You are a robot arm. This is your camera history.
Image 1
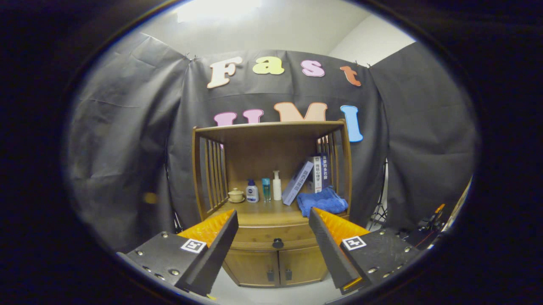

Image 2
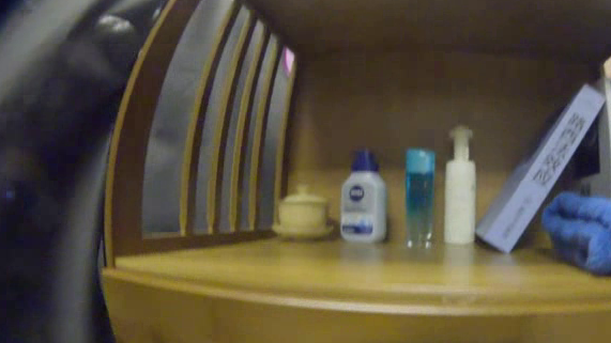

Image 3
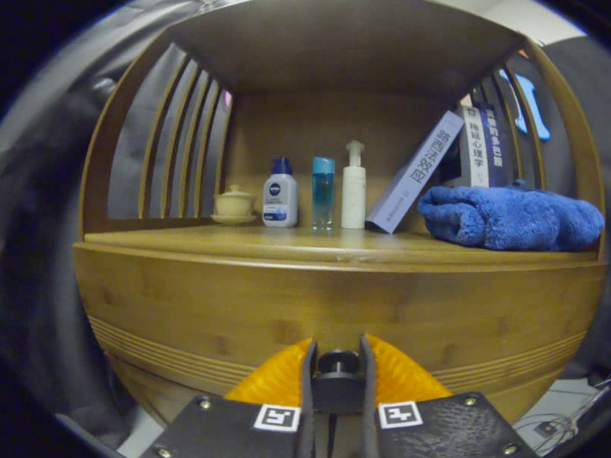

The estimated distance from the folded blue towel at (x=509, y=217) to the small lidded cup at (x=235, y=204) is 404 millimetres.
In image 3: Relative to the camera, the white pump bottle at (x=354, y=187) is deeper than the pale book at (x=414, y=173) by 127 millimetres.
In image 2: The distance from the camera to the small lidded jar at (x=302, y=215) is 479 millimetres.
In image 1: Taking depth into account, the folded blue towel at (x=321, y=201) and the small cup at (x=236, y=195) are 427 millimetres apart.
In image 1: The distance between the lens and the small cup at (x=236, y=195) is 676 millimetres.
